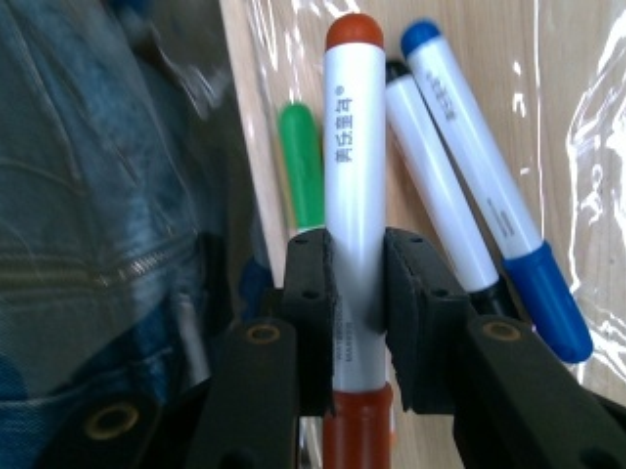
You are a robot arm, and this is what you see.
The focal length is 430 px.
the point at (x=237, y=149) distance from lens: 185mm
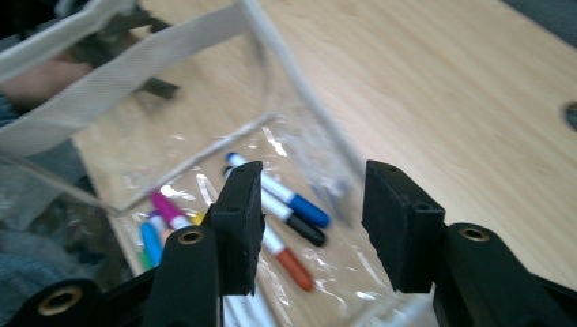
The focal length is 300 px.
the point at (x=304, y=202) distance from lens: 305mm
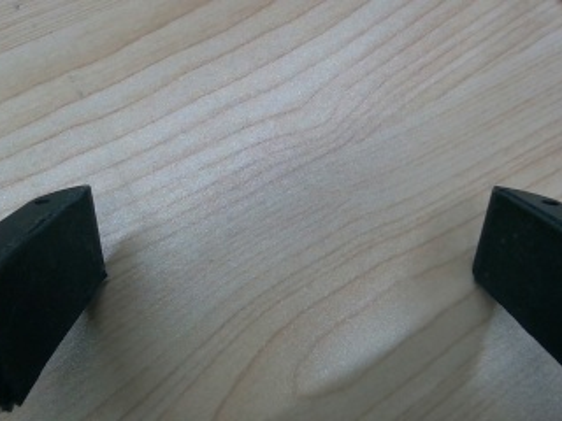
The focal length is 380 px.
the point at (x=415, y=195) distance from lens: 110mm
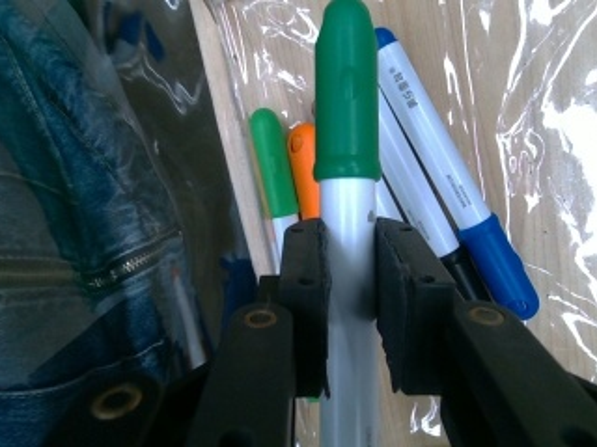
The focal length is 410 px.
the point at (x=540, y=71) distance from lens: 165mm
